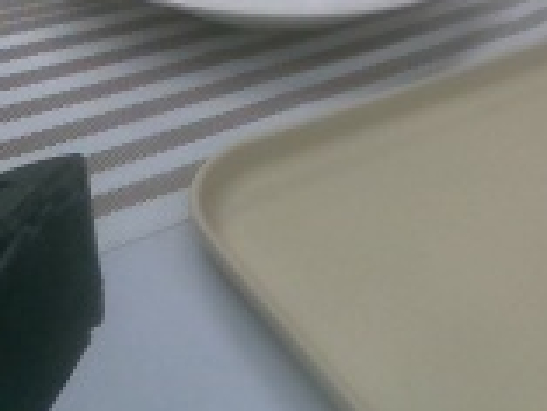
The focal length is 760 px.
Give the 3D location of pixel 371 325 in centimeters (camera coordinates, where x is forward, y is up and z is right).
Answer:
(20.9, -3.3, 2.7)

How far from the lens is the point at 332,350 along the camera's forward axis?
0.202 metres

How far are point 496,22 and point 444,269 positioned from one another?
18.8 cm

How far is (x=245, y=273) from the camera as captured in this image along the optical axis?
8.27 inches

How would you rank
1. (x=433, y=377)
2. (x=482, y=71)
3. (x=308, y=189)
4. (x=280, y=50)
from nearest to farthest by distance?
(x=433, y=377) → (x=308, y=189) → (x=482, y=71) → (x=280, y=50)

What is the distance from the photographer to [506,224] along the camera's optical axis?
9.49 inches

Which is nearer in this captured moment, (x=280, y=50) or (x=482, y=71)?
(x=482, y=71)

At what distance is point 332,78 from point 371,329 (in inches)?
5.52

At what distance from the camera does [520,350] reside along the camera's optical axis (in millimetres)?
202

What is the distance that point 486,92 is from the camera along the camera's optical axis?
0.995 ft

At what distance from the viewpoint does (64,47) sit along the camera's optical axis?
1.093 feet

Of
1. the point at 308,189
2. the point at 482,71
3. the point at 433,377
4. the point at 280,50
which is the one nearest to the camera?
the point at 433,377

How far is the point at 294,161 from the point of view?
0.265 metres

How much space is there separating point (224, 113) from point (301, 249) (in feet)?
0.277

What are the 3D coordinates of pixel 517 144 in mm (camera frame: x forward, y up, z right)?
(276, 23, 92)

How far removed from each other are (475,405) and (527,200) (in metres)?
0.088

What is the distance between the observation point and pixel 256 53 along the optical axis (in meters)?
0.334

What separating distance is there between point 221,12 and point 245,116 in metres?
0.042

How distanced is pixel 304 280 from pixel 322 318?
0.049 ft

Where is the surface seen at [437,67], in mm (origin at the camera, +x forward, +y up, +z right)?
(327, 61, 73)

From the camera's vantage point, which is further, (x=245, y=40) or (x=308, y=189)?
(x=245, y=40)

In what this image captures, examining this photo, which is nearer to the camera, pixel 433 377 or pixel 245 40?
pixel 433 377

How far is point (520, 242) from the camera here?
0.235 m
